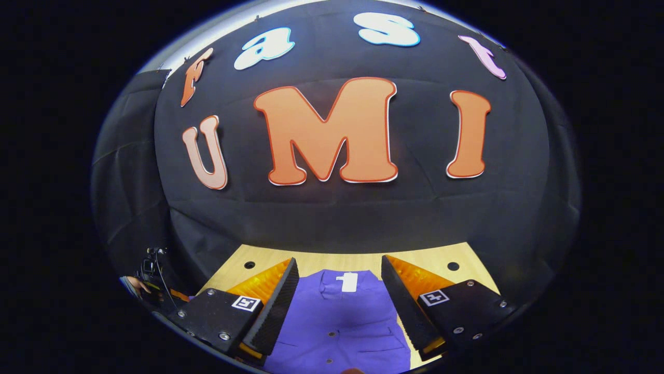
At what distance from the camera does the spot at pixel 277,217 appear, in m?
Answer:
It's 0.57 m away.
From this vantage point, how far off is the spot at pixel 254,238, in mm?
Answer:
Roughly 667 mm.
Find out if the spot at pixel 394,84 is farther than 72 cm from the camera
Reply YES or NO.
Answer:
NO
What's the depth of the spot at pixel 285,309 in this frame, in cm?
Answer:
9 cm or so.
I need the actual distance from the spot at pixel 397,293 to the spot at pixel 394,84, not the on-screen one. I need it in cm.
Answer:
Straight line: 43 cm.
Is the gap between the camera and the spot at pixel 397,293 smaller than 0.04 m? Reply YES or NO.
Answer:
NO
